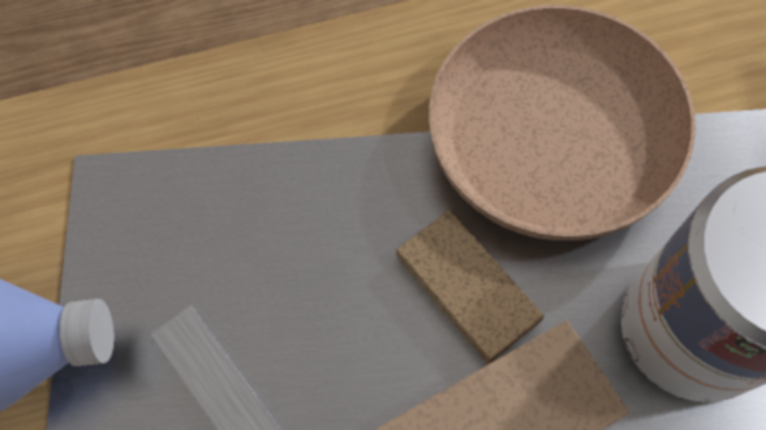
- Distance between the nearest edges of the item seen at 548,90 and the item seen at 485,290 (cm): 0.9cm
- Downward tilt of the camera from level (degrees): 67 degrees
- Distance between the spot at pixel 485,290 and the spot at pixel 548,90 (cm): 12.4cm
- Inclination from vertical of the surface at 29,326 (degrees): 60 degrees
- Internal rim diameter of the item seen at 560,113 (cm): 13.1cm
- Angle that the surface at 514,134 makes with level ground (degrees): 0 degrees
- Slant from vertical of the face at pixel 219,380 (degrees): 90 degrees
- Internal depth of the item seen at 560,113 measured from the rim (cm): 2.2cm
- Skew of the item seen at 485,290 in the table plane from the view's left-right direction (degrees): 52 degrees
